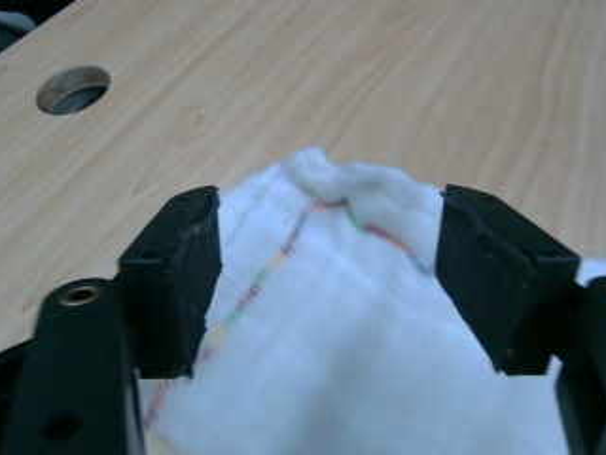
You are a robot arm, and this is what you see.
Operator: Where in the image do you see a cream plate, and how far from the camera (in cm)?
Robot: Not visible.
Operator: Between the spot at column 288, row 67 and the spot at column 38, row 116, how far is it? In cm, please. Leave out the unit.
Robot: 16
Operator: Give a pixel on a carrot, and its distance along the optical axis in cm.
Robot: Not in this picture.
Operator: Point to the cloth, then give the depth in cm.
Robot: column 328, row 349, 16 cm
